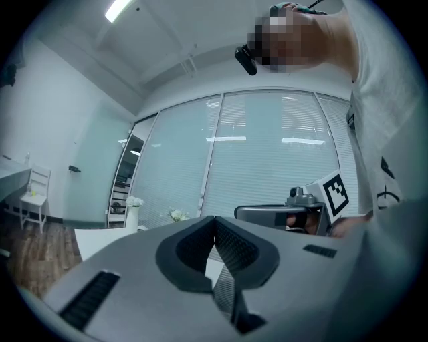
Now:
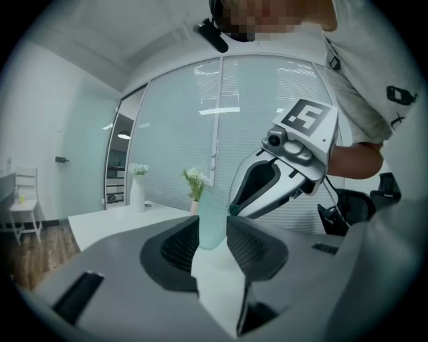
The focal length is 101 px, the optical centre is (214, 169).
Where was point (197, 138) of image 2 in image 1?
[191, 177]
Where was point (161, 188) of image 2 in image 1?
[156, 215]
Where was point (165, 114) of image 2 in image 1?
[169, 147]
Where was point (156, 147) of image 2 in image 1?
[157, 177]
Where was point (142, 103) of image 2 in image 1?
[152, 130]
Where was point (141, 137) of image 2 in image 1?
[146, 164]
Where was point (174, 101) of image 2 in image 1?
[178, 136]
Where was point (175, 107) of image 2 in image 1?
[178, 142]
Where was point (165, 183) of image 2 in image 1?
[160, 212]
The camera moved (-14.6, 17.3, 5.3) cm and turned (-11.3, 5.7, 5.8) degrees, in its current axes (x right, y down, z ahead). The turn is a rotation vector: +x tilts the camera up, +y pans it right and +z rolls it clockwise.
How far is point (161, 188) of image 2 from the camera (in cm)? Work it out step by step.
In image 1: (156, 215)
Lens distortion: too large to triangulate
Estimated depth: about 82.2 cm
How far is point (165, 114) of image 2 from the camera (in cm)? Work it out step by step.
In image 1: (169, 147)
Lens distortion: too large to triangulate
Estimated depth: about 88.9 cm
